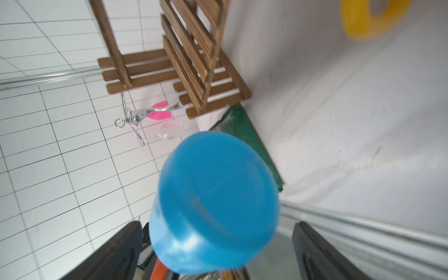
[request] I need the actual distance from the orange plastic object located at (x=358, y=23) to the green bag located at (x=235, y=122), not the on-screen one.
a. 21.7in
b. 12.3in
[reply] b.
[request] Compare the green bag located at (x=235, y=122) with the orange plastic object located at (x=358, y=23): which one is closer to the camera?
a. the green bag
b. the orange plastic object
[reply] b.
